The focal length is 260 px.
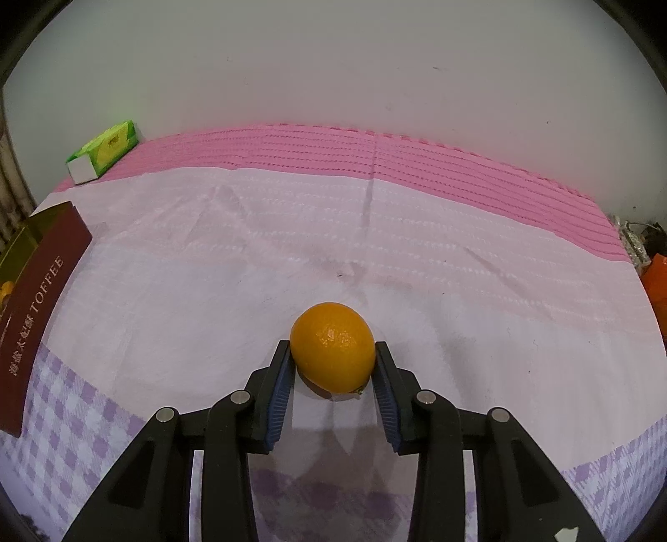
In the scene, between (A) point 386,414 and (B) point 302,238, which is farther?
(B) point 302,238

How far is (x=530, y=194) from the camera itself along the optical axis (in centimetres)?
25.7

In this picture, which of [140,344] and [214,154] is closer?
[140,344]

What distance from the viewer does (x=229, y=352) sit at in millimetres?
124

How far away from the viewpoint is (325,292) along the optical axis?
0.149 meters

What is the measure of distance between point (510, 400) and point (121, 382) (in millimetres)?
224

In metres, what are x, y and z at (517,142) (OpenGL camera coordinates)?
(0.284, 0.214, -0.272)

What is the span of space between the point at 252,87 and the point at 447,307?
380 mm

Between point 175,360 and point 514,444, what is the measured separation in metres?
0.156

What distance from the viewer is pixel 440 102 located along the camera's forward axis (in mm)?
267

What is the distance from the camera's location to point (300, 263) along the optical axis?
0.163 m

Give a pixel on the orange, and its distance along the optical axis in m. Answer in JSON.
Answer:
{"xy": [333, 348], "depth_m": 0.099}

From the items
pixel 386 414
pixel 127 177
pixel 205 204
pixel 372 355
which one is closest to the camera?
pixel 386 414

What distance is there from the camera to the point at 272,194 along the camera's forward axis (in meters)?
0.211

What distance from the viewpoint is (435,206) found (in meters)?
0.213

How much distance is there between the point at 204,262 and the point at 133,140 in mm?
438

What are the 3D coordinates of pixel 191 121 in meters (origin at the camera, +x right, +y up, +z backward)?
(-0.239, 0.273, -0.325)

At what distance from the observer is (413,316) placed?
0.141 m
